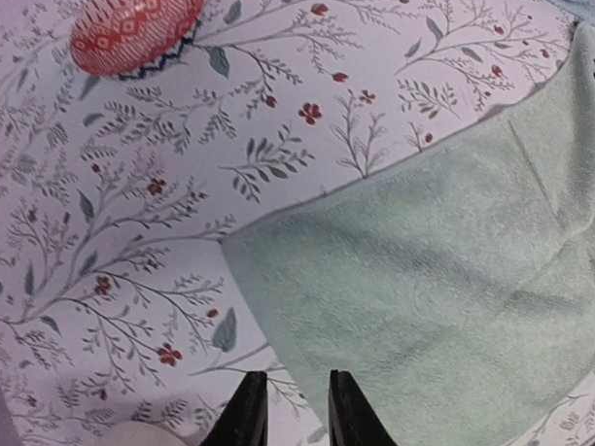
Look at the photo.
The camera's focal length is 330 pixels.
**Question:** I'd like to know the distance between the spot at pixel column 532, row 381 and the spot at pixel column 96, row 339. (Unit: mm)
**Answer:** 356 mm

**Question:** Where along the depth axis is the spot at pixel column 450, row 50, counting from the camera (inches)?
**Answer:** 9.3 in

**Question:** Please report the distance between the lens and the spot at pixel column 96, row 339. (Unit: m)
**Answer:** 0.223 m

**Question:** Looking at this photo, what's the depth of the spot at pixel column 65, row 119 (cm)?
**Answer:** 24.5 cm

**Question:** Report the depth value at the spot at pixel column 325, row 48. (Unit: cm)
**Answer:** 24.1 cm

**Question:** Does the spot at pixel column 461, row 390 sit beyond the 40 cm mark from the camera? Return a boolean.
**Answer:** false

